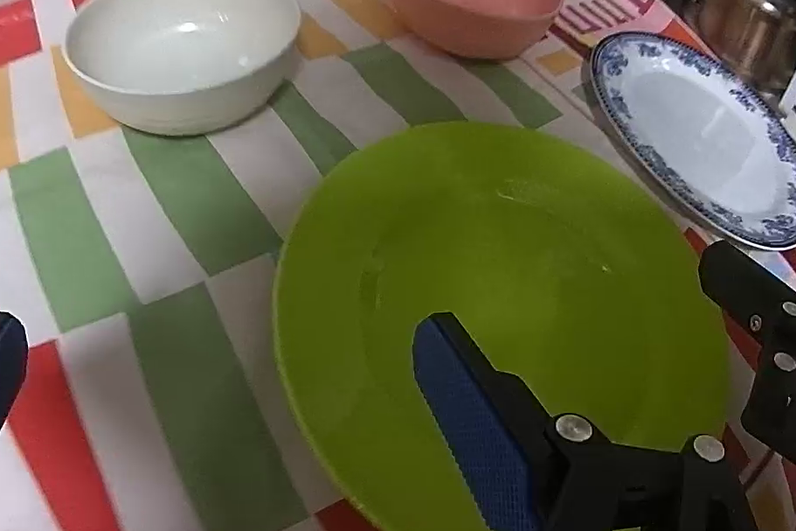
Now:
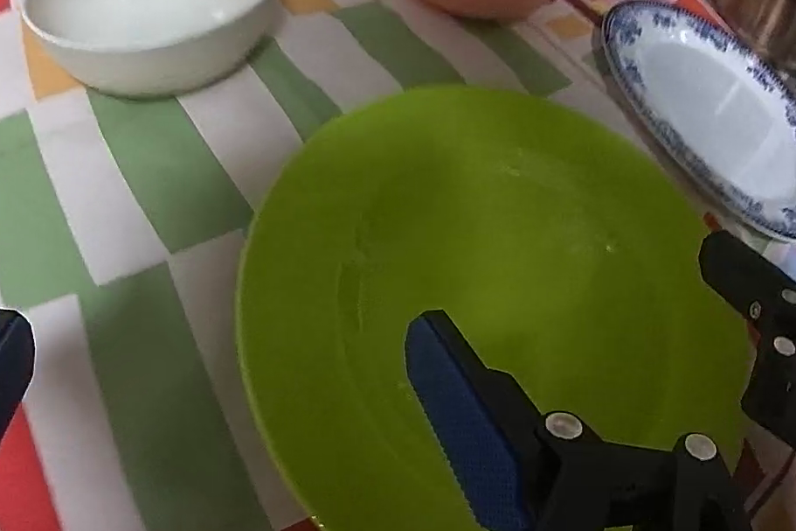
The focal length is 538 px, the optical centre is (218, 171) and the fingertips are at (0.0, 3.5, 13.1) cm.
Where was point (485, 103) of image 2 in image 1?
[485, 138]
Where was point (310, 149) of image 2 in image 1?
[329, 182]
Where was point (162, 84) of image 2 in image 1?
[193, 124]
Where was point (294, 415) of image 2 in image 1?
[327, 410]
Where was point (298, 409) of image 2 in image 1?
[330, 405]
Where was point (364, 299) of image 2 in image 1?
[381, 314]
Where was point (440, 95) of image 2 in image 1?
[444, 131]
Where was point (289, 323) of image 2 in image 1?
[319, 332]
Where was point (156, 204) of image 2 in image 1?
[193, 232]
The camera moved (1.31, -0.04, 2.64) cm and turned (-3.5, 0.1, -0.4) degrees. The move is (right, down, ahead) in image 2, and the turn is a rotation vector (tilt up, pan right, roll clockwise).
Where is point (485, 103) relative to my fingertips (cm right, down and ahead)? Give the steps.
Match in image 1: (485, 138)
Lens distortion: too large to triangulate
Depth: about 21.5 cm
Right of the camera: about 11.8 cm
Down from the camera: about -3.0 cm
From the fingertips = (right, down, depth) - fingertips = (11.8, -3.0, 21.5) - (0.0, 3.5, 13.1) = (11.8, -6.5, 8.4) cm
If I closed now, would that point be between the fingertips? no
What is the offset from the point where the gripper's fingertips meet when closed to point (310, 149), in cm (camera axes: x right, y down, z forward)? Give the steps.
Match in image 1: (329, 182)
Lens distortion: too large to triangulate
Depth: about 19.8 cm
Right of the camera = (x - centre x) * depth / focal length = (310 - 218) * 19.8 / 538 = 3.4 cm
Down from the camera = (y - centre y) * depth / focal length = (149 - 171) * 19.8 / 538 = -0.8 cm
From the fingertips = (right, down, depth) - fingertips = (3.4, -0.8, 19.8) - (0.0, 3.5, 13.1) = (3.4, -4.3, 6.7) cm
If I closed now, would that point be between the fingertips? no
